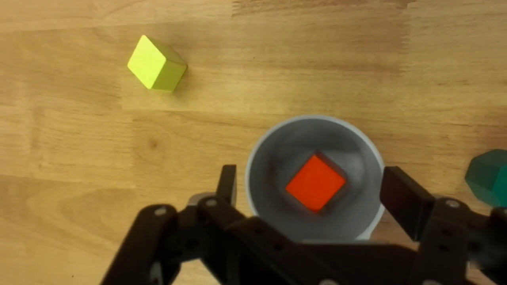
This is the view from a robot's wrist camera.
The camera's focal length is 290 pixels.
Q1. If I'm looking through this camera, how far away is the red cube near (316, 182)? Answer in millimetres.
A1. 199 mm.

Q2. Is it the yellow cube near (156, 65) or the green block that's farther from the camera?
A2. The yellow cube.

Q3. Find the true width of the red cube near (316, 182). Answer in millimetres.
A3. 29 mm.

